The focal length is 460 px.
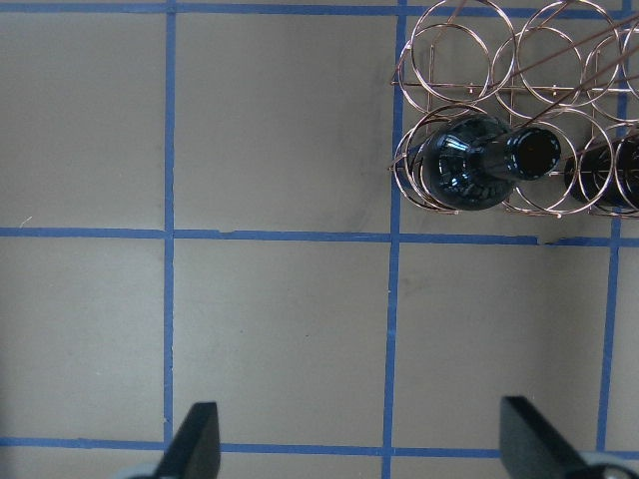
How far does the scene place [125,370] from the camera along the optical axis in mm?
513

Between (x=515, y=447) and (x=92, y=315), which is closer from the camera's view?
(x=515, y=447)

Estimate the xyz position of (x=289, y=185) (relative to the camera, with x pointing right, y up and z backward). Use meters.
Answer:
(-0.039, 0.055, -0.497)

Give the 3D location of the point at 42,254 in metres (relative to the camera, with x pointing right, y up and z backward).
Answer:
(-0.310, -0.020, -0.504)

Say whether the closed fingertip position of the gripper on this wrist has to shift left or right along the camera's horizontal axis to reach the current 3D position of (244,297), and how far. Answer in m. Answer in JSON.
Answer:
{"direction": "left", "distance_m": 0.100}

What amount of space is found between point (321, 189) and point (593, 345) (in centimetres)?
34.5

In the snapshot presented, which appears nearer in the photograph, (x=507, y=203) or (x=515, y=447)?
(x=515, y=447)

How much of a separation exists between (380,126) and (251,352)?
0.934ft

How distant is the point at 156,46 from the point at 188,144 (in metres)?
0.11

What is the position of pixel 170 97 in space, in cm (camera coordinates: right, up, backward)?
(-16.5, 14.8, -49.1)

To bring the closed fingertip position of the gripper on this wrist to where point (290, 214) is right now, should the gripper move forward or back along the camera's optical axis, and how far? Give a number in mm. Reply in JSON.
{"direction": "forward", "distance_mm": 340}

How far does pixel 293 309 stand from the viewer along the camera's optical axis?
1.662 feet

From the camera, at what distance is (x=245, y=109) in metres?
0.49

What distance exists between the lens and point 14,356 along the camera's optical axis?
51.3 cm

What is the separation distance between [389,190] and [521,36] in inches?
7.62

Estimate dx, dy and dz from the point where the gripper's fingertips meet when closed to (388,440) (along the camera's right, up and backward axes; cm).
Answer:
(6.0, -16.8, -35.6)

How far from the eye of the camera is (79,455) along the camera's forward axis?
1.708 ft

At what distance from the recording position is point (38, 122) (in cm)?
49.4

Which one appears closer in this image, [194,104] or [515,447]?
[515,447]

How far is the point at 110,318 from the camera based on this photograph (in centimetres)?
50.9

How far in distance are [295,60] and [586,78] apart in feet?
1.02

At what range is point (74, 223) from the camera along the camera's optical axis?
0.50m

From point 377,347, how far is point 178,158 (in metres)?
0.30

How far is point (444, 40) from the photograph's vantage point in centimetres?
48.6

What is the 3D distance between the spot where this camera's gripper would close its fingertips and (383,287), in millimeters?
349
